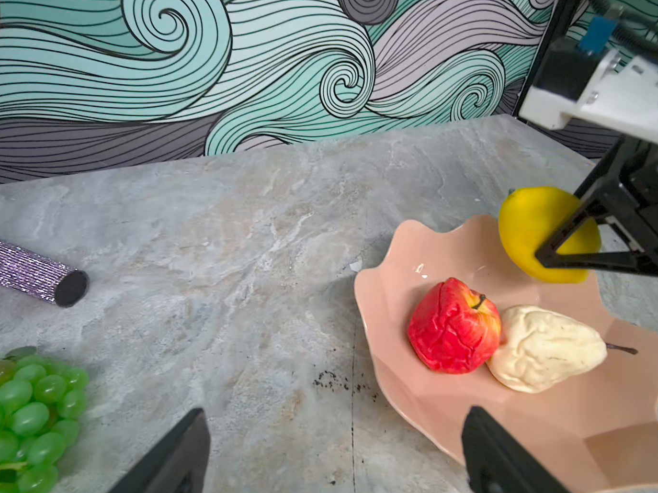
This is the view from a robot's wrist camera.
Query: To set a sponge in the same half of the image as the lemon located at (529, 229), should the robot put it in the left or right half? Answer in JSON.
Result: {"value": "right"}
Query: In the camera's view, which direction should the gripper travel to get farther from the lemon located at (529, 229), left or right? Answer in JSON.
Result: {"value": "left"}
